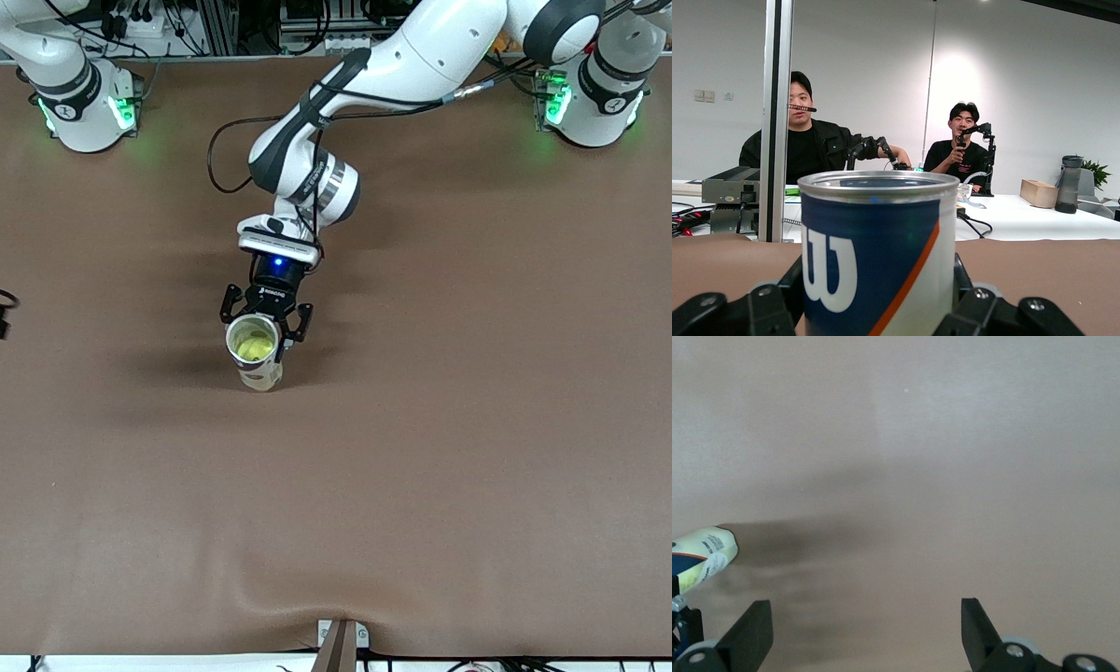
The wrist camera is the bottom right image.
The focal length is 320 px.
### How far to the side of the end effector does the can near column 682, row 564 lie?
259 millimetres left

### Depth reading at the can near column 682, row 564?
423 millimetres

